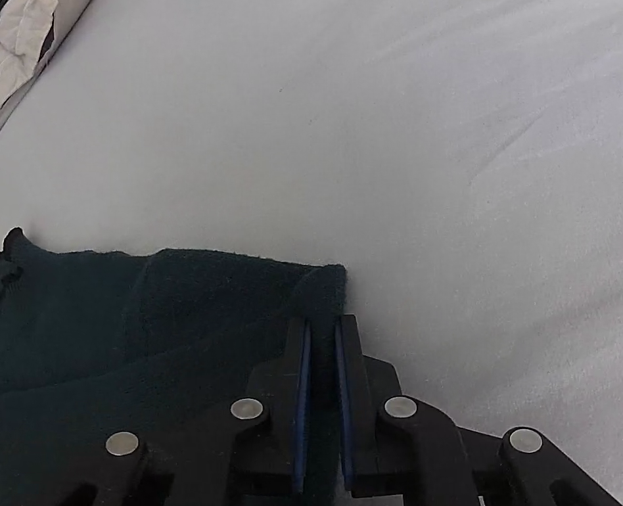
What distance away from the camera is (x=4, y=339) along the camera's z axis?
23.3cm

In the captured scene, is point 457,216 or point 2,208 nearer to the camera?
point 457,216

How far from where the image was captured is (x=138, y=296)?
7.32 inches

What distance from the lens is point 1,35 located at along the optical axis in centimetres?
40.5

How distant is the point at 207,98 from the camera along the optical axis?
0.24m

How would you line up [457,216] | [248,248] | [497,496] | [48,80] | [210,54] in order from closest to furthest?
[497,496], [457,216], [248,248], [210,54], [48,80]

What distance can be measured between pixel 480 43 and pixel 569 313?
0.13 m

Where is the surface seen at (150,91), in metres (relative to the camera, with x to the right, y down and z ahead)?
(-0.128, -0.126, 0.285)

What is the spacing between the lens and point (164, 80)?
28.1 centimetres

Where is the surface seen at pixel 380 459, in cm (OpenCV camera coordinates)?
(1.3, 4.0, 7.1)

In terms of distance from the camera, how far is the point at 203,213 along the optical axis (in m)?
0.20

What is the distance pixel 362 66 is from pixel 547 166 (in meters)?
0.11

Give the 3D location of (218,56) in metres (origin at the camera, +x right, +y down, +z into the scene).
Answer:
(-0.067, -0.139, 0.260)

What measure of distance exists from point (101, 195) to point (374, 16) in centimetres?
21.3

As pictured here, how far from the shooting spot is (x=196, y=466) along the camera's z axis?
0.06 meters

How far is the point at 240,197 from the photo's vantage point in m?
0.20

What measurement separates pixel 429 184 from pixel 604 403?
0.341 ft

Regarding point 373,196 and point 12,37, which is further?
point 12,37

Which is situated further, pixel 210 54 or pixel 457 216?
pixel 210 54

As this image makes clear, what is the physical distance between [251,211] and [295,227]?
0.090ft

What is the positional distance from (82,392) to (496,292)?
0.19 meters

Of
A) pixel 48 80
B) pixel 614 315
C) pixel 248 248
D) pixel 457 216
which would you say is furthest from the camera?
pixel 48 80

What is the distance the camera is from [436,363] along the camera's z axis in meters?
0.13
